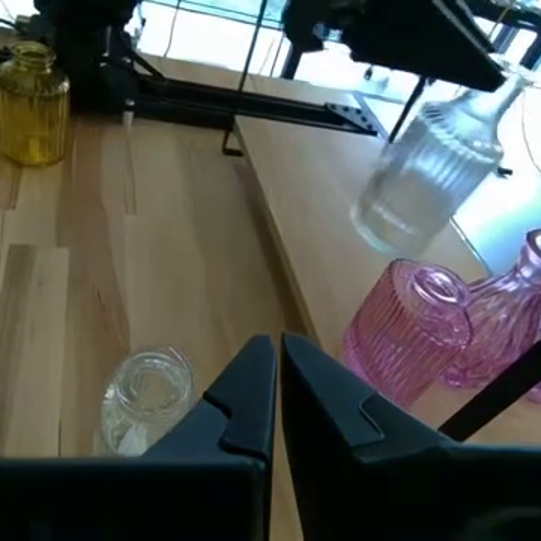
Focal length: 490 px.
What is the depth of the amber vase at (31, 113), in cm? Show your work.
Physical span: about 10.1 cm
Edges: (31, 42), (31, 164)
Span in the image = 164 - 42 = 122 px
Depth = focal length * physical span / span in the image = 490 * 10.1 / 122 = 40.6 cm
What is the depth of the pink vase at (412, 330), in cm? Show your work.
Physical span: about 6.3 cm
Edges: (367, 296), (451, 359)
Span in the image = sqrt((451 - 367)^2 + (359 - 296)^2) = 105 px
Depth = focal length * physical span / span in the image = 490 * 6.3 / 105 = 29.4 cm
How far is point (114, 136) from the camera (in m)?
0.52
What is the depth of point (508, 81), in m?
0.28
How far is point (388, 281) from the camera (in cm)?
28.8
